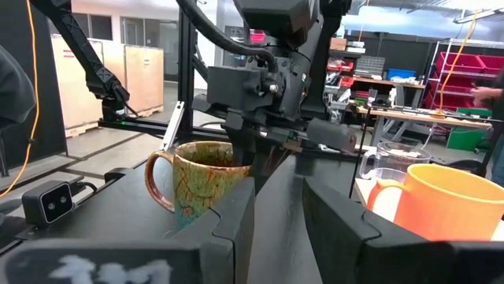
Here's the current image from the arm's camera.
Q: Suppose the handle near 372,153 leans over sideways onto the mug near 205,178. Which side of the handle near 372,153 should be propped, left or right, camera's view?
A: Left
Q: From the camera's view, is the claim 'the orange cup near 450,207 is not right of the handle near 372,153' mistaken?
A: Yes
Q: When the gripper slides sideways to push the mug near 205,178, which side of the gripper trails, right or left, from the camera's view?
A: Right
